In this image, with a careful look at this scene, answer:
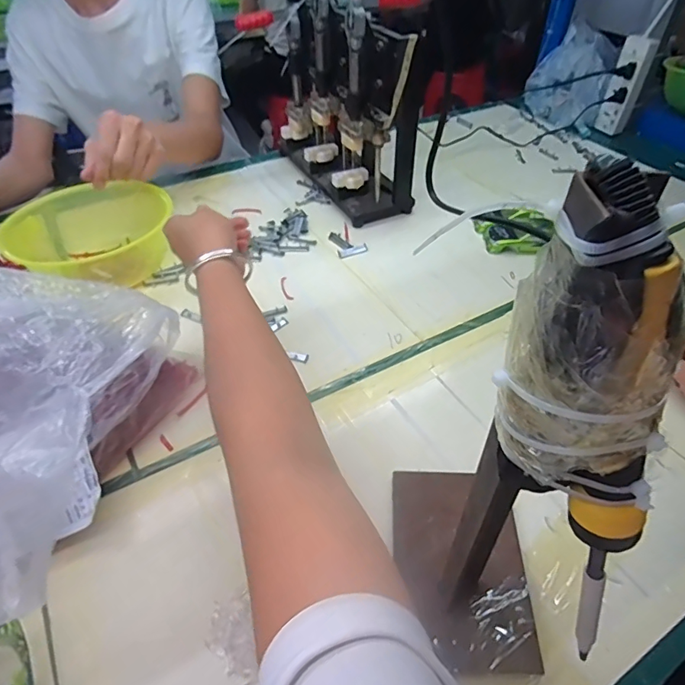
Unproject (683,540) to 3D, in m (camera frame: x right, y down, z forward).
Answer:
(0.282, 0.164, 0.365)

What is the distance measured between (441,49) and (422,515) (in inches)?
93.98

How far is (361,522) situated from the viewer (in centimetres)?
26.1

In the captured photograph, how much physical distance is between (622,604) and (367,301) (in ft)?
1.30

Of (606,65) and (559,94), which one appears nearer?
(606,65)

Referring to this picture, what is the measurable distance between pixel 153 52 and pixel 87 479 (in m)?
0.81

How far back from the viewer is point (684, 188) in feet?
2.57

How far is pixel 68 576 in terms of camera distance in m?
0.36

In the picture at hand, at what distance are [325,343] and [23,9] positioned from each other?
834mm

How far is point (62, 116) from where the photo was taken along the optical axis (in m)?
0.93

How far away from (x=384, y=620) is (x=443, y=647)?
0.496 feet

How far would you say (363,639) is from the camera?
193mm

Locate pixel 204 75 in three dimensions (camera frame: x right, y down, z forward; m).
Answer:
(-0.239, -0.466, 0.847)

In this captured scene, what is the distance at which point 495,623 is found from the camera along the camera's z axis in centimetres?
31.9

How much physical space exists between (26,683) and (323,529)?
226 mm

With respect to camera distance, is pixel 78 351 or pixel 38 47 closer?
pixel 78 351

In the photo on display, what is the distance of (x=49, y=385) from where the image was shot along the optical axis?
241mm

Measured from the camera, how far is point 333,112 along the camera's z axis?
0.69 meters

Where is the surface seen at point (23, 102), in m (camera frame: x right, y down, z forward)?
(-0.577, -0.436, 0.894)

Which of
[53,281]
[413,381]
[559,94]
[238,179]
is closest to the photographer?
[53,281]

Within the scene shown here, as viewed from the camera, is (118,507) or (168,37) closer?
(118,507)

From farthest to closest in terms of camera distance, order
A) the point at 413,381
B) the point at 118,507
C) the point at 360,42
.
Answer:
the point at 360,42 → the point at 413,381 → the point at 118,507

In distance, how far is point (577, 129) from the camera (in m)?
0.92
